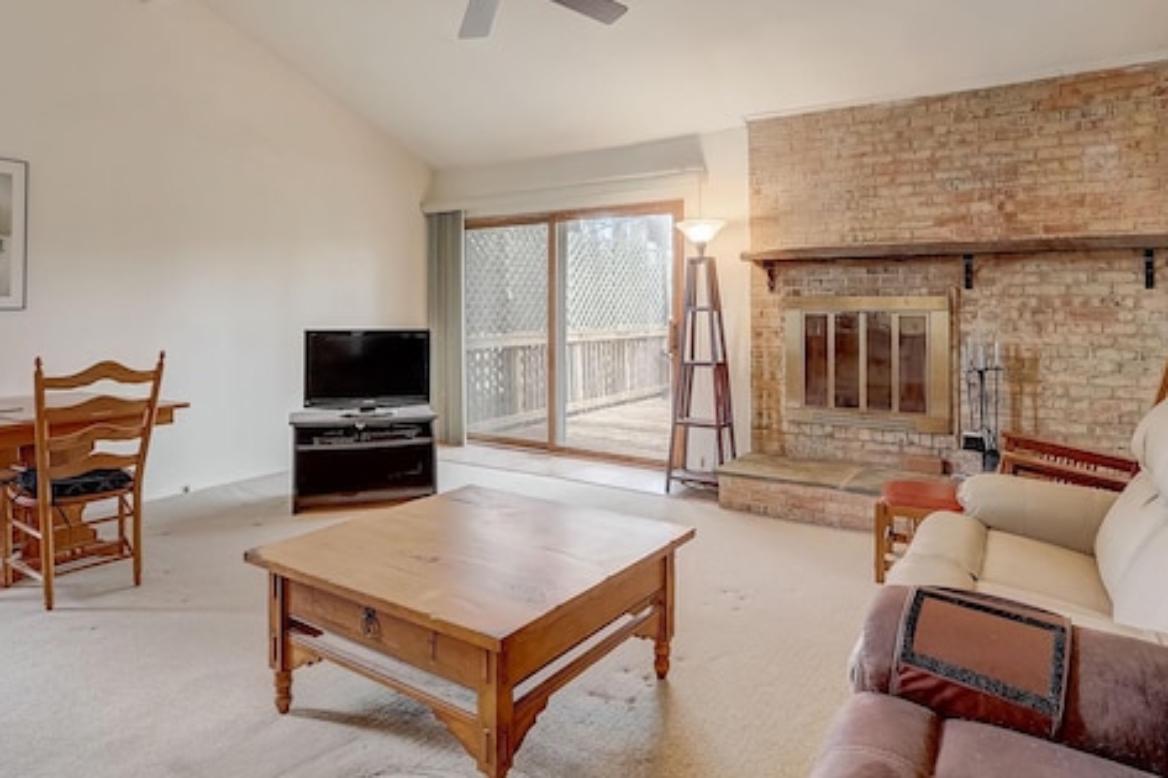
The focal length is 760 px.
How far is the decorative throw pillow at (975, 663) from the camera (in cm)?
139.7
